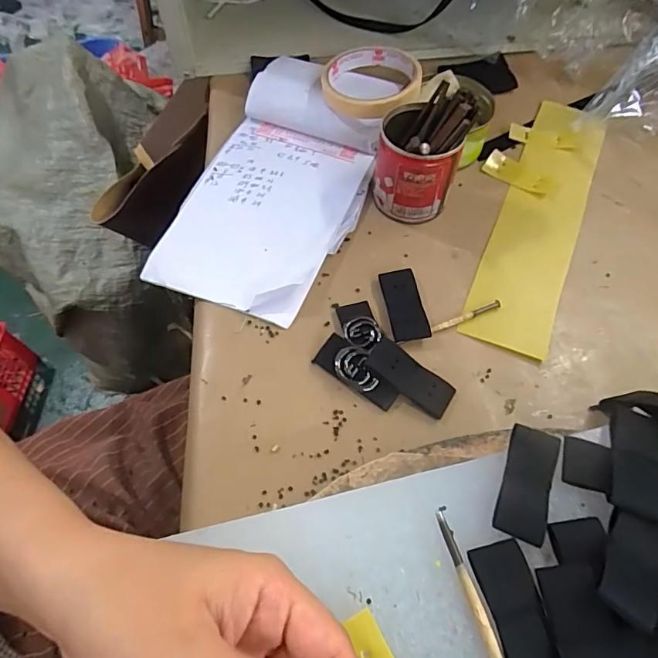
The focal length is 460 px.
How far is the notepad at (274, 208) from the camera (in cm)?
39.4
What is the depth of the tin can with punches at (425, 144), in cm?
36.9
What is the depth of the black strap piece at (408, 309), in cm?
34.9
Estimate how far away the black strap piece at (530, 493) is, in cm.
25.1
